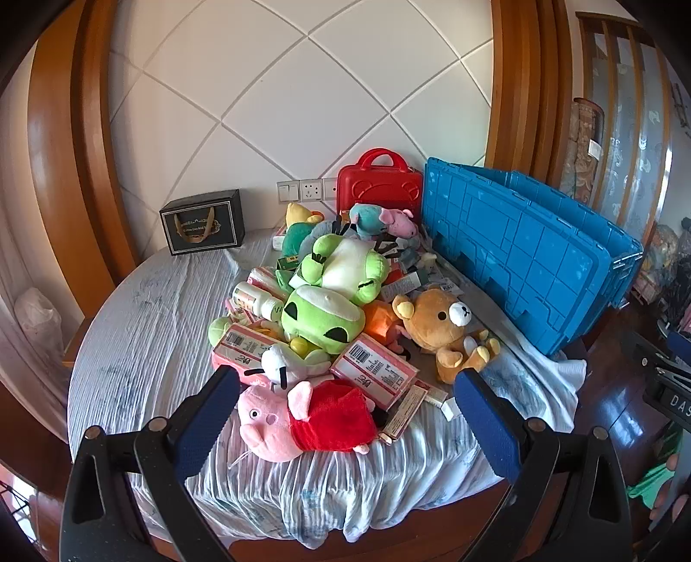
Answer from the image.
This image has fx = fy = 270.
If the black box at [183, 217] were shoved to the right across the picture, would it head toward the middle or the edge?
the middle
Would the test x < width / 2 evaluate to true for the black box at [183, 217]?
yes
